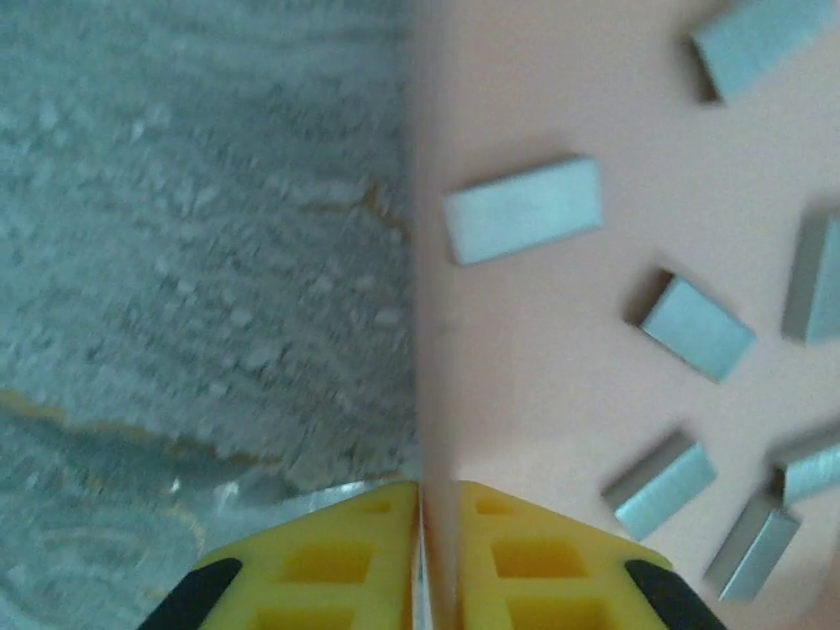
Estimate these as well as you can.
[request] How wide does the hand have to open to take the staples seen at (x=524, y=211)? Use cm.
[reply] about 1.2 cm
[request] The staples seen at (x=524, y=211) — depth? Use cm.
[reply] about 8.6 cm
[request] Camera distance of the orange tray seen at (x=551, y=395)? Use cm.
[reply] about 10.3 cm
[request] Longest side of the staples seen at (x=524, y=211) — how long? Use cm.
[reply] about 2.7 cm
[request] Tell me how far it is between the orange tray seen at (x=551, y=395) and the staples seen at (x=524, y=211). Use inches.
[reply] about 1.5 in
